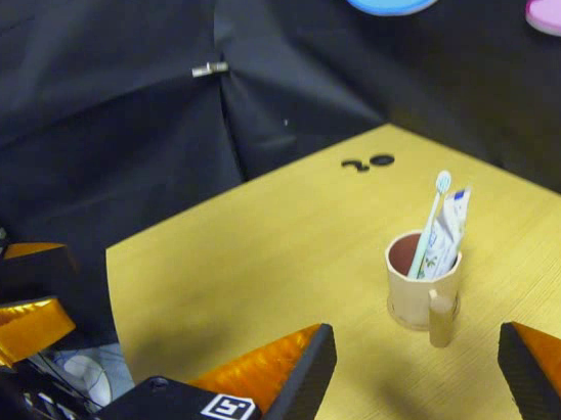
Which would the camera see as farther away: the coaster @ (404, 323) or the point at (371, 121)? point at (371, 121)
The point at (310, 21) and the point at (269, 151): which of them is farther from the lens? point at (269, 151)
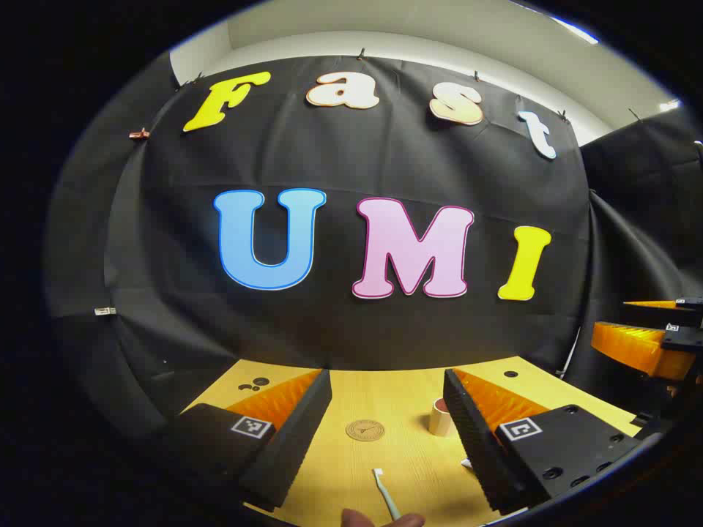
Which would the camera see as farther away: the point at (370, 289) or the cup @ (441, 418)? point at (370, 289)
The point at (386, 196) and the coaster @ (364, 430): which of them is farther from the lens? point at (386, 196)
